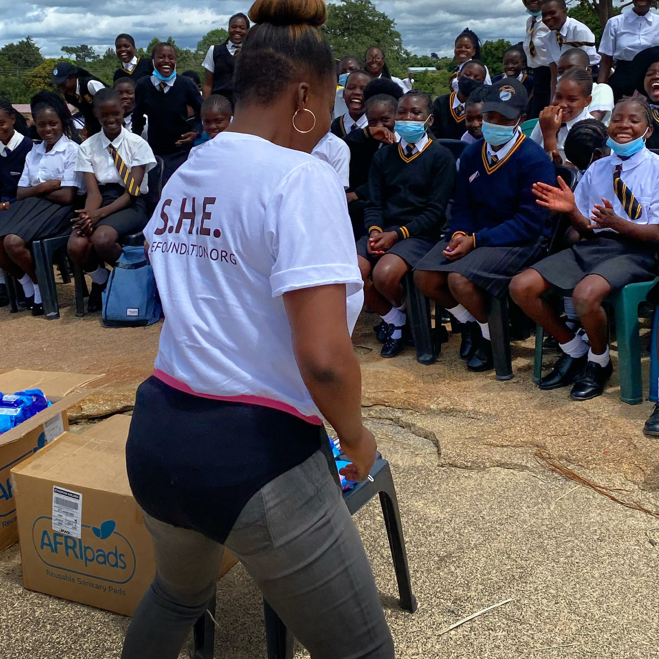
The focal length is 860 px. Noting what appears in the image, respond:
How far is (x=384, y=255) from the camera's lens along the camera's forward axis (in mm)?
5464

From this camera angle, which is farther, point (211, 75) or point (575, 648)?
point (211, 75)

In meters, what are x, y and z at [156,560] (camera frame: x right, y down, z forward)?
(-0.35, 0.46, 1.78)

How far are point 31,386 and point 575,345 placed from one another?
9.24 ft

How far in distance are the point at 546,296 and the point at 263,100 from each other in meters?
3.45

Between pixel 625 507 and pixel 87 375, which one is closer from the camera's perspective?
pixel 625 507

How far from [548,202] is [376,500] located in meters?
2.04

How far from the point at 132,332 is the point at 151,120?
8.53 feet

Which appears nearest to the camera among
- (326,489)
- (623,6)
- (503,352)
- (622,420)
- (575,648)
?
(326,489)

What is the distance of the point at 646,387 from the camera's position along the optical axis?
4654 mm

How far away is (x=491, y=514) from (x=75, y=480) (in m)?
1.60

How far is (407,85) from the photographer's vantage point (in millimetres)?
8779

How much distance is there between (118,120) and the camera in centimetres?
673

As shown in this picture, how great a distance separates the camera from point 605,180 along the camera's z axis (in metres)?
4.73

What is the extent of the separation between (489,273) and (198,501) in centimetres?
356

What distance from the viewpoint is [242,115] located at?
1637 mm

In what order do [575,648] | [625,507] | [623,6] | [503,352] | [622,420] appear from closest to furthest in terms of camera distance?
[575,648] → [625,507] → [622,420] → [503,352] → [623,6]

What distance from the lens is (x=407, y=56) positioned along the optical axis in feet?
119

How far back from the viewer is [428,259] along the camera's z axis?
5190 millimetres

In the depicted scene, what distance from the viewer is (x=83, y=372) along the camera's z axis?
549 cm

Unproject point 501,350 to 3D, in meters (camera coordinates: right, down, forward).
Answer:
(0.98, 0.12, 4.95)

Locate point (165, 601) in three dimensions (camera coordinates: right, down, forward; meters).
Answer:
(-0.34, 0.56, 1.84)

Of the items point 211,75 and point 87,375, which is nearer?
point 87,375
